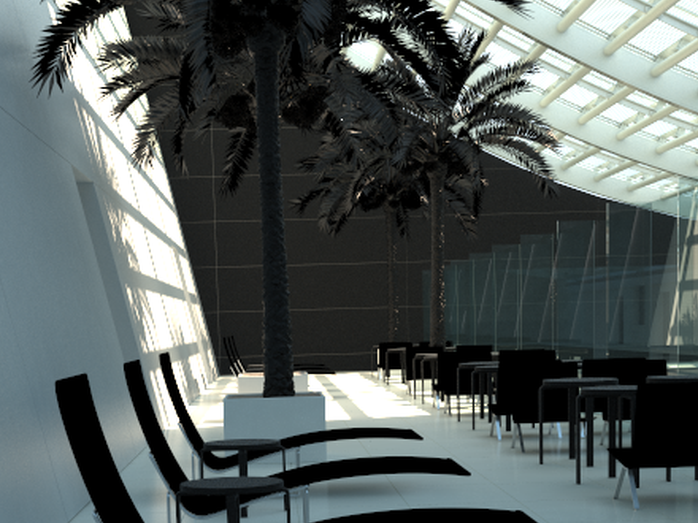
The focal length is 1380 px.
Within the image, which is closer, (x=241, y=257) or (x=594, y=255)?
(x=594, y=255)

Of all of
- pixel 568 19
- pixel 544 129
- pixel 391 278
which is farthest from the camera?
pixel 391 278

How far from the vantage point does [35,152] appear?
1319 cm

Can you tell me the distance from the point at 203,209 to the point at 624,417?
85.4ft

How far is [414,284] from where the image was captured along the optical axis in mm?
38890

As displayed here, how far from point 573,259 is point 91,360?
8.45 m

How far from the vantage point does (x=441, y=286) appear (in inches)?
1080

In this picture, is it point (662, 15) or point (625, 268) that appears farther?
point (662, 15)

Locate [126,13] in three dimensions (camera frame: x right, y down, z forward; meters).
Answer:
(-6.03, -6.55, 38.80)

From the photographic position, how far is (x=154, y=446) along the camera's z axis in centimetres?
824

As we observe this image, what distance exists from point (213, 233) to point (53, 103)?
75.3ft

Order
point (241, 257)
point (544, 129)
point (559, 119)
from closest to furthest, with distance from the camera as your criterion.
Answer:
1. point (544, 129)
2. point (559, 119)
3. point (241, 257)

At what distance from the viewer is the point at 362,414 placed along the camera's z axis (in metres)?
20.4

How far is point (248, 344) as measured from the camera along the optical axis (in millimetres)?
38548

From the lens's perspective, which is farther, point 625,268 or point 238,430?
point 625,268

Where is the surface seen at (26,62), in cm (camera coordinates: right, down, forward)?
(-325, -196, 1434)

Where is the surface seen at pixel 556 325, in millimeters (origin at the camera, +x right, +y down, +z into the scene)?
(3241, 1025, 21957)

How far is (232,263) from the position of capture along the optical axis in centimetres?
3865

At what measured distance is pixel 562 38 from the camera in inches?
1043

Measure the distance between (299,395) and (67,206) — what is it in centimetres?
307

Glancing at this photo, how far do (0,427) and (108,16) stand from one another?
23472 millimetres

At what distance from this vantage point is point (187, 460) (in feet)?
45.8

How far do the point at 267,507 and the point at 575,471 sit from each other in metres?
3.24
